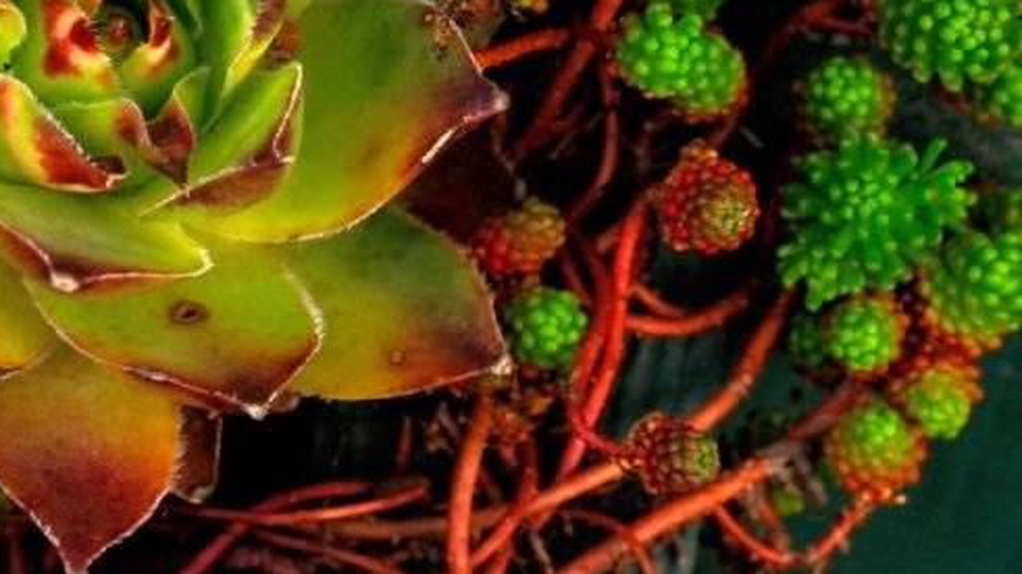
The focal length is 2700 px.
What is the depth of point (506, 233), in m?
0.261
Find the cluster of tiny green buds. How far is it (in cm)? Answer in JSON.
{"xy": [866, 215], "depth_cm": 25.6}
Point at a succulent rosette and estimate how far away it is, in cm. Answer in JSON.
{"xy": [82, 65], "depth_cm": 24.2}
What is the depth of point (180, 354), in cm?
23.6
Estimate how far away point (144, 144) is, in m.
0.239
